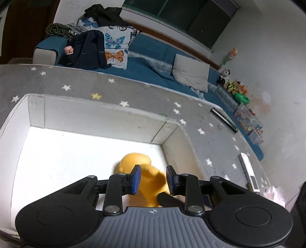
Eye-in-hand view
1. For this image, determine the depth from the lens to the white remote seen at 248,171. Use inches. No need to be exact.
15 in
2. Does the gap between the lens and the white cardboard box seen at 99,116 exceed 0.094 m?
yes
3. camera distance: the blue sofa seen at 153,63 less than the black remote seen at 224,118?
no
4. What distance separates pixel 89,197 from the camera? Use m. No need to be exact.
0.07 m
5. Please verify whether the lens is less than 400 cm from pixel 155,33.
yes
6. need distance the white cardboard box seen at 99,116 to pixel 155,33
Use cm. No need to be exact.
208 cm
